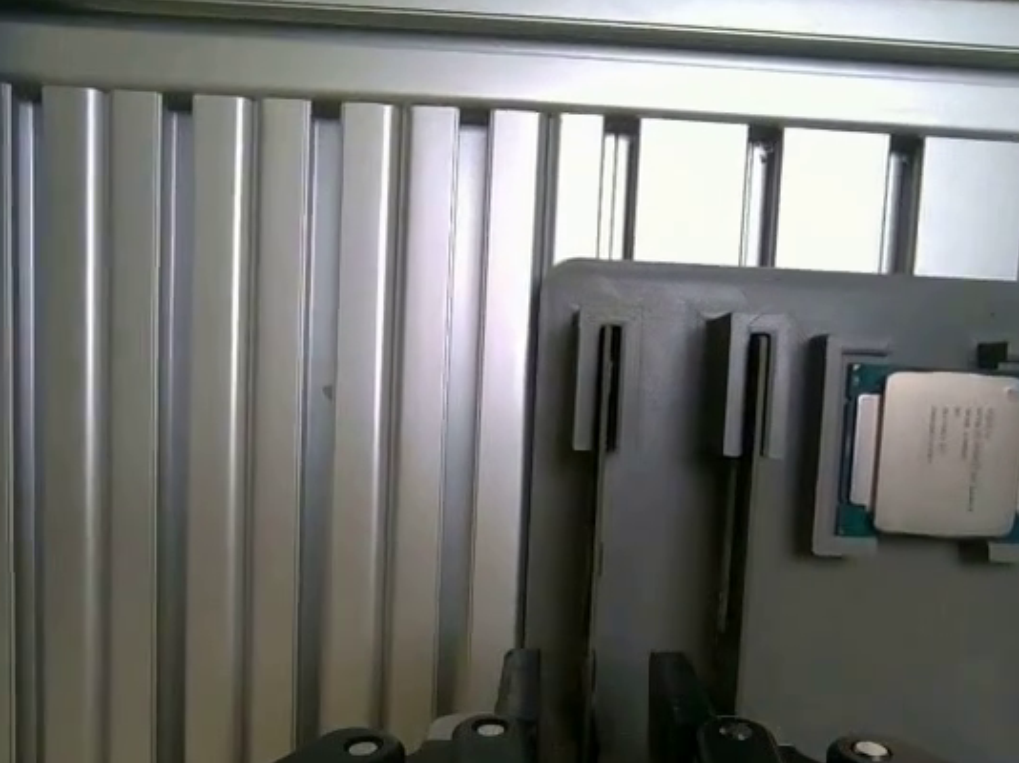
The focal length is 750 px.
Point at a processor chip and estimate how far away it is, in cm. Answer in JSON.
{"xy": [949, 454], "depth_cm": 19.2}
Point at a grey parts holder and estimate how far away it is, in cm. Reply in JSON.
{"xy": [686, 435], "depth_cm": 20.4}
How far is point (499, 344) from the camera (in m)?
0.21
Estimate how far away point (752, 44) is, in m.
0.21
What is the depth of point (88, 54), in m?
0.20
